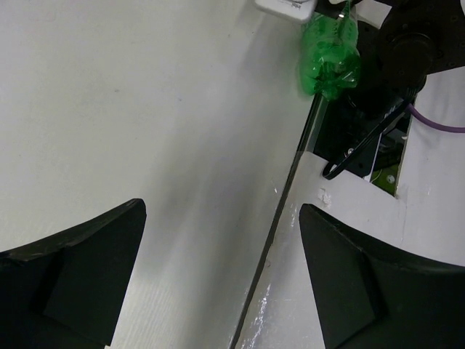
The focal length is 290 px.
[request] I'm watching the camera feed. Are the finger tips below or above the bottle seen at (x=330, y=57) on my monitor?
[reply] The finger tips appear below the bottle seen at (x=330, y=57) in the image.
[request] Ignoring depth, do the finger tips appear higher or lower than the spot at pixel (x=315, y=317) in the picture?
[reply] In the picture, the finger tips appear higher than the spot at pixel (x=315, y=317).
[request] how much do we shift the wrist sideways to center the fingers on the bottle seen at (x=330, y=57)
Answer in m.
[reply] Just about 0.102 metres right.
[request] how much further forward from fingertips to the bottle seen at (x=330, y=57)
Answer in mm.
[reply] That'd be 190 millimetres.
